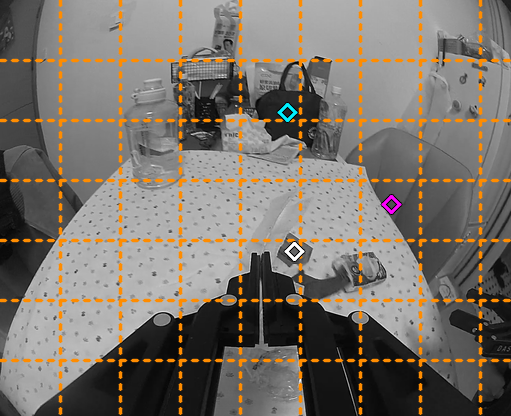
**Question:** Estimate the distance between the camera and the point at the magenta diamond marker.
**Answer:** 605 millimetres

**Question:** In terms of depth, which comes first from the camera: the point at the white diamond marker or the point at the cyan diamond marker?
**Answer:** the point at the white diamond marker

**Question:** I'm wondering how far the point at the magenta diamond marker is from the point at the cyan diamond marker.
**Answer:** 460 millimetres

